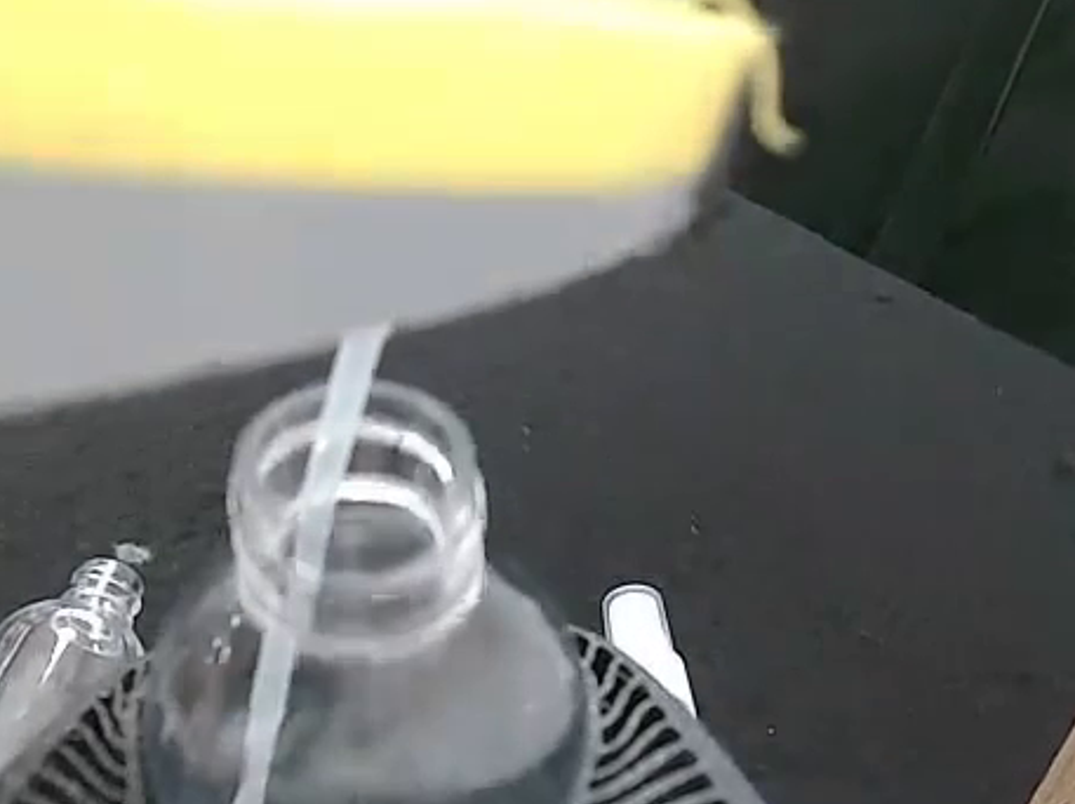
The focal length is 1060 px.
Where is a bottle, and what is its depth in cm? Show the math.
Location: (426, 769)
Endpoints: (149, 714), (589, 714)
Size in the image = 589 - 149 = 440 px
Real size ≈ 4.4 cm
Depth = focal length × real size / size in the image = 1060 × 4.4 / 440 = 10.6 cm
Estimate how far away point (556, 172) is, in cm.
9.8
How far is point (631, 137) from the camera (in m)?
0.097
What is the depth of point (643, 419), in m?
0.365
